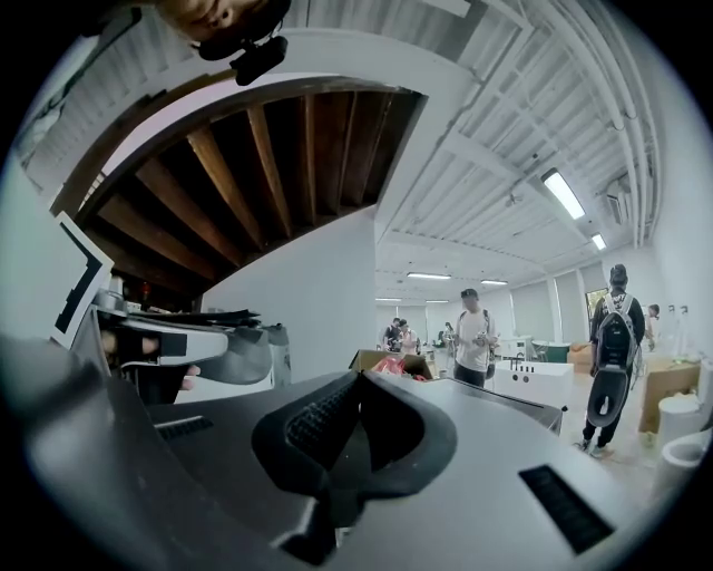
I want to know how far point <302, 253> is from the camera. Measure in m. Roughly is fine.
approximately 1.7 metres

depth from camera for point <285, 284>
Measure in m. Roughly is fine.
approximately 1.6 metres

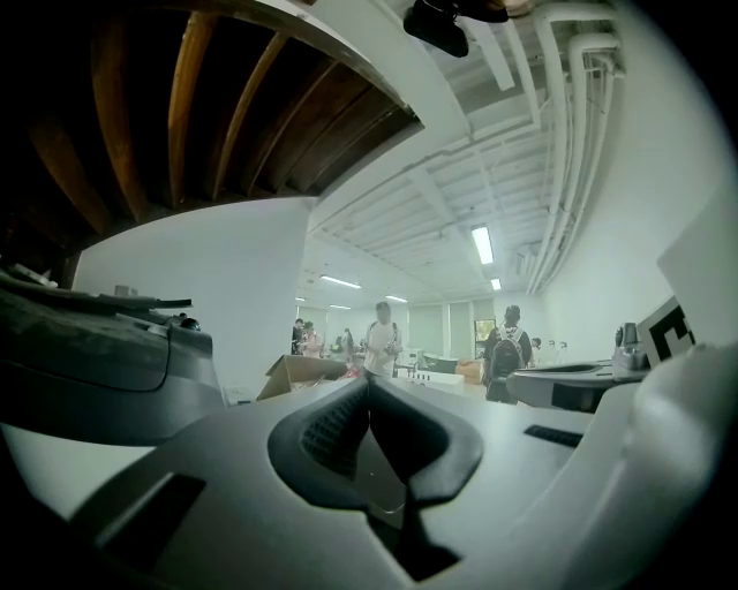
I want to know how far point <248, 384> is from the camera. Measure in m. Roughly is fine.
approximately 1.2 metres

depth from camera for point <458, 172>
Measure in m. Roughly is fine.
approximately 1.4 metres

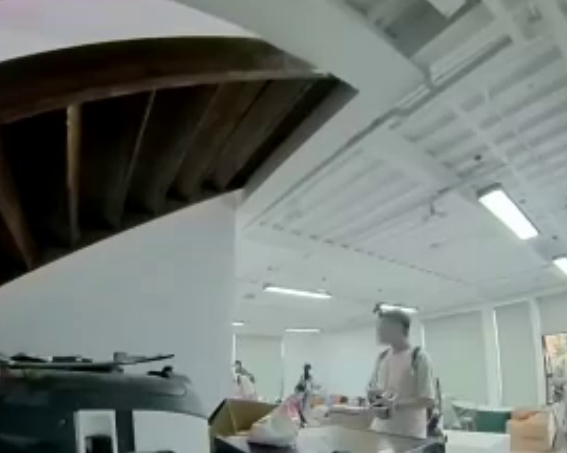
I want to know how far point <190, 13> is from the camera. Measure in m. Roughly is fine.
approximately 1.2 metres

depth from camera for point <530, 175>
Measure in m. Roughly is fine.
approximately 2.6 metres

